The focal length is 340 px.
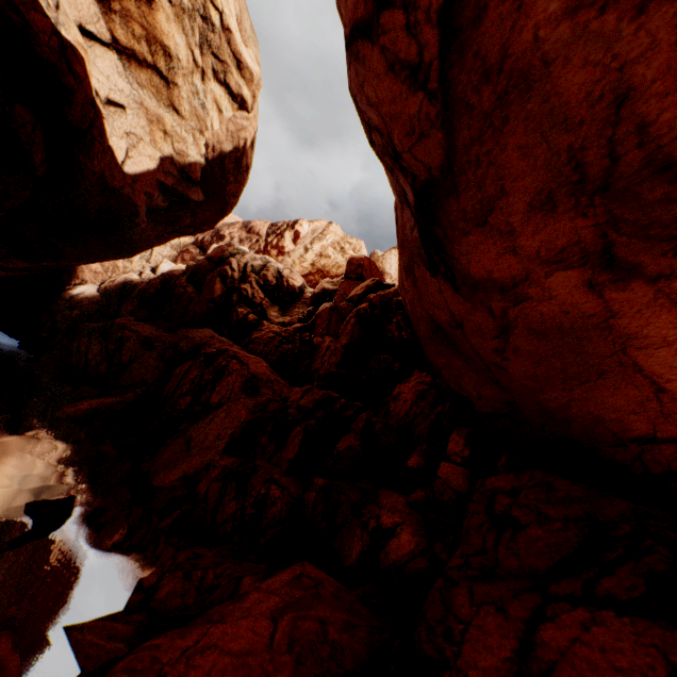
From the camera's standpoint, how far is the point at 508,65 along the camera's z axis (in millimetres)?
4145

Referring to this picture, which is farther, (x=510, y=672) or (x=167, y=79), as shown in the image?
(x=167, y=79)

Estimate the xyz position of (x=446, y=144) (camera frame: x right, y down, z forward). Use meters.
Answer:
(1.65, -2.97, 5.19)

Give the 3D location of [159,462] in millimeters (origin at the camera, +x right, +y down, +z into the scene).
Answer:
(-9546, 6591, 18157)

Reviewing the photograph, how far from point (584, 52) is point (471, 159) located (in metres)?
1.64

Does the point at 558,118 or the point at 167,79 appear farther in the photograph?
the point at 167,79

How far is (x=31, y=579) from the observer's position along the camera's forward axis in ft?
30.9

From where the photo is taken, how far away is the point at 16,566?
9.62 m

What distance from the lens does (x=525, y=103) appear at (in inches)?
170

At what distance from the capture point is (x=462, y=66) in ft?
14.5

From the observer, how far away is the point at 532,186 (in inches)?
198

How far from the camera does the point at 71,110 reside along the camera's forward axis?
1091 centimetres

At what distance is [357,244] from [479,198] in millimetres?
39304

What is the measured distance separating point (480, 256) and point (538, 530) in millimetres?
5624

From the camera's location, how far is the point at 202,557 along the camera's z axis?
10993 mm

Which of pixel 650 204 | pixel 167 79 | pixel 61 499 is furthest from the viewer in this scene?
pixel 167 79

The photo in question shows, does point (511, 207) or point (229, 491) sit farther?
point (229, 491)

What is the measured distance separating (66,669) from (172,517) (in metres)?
6.33

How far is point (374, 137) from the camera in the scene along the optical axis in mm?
6625

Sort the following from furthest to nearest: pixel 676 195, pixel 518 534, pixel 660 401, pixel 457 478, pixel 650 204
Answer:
1. pixel 457 478
2. pixel 518 534
3. pixel 660 401
4. pixel 650 204
5. pixel 676 195

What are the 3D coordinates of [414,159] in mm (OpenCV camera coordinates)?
(1297, -3061, 5803)

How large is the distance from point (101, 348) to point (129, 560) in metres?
20.0

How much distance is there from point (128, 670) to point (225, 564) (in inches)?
123
